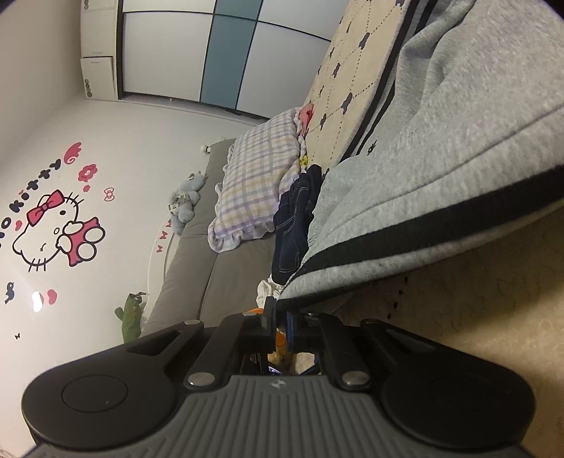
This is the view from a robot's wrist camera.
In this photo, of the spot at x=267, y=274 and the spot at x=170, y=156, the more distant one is the spot at x=170, y=156.
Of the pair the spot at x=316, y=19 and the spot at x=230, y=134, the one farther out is the spot at x=230, y=134.
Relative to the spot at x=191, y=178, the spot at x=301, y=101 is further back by 50 centimetres.
